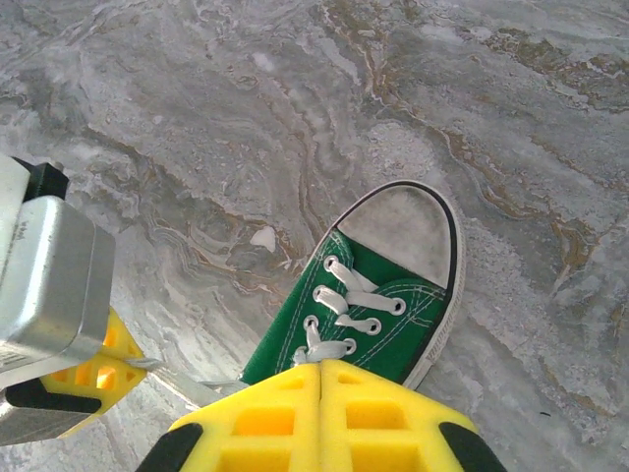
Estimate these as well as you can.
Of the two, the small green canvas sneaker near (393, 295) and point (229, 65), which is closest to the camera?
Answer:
The small green canvas sneaker near (393, 295).
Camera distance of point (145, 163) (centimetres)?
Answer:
~35 centimetres.
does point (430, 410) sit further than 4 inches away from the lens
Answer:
No.
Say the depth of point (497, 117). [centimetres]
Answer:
~27 centimetres.
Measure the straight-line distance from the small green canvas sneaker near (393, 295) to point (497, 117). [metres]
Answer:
~0.16 metres.
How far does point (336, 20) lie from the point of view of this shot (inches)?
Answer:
~14 inches.
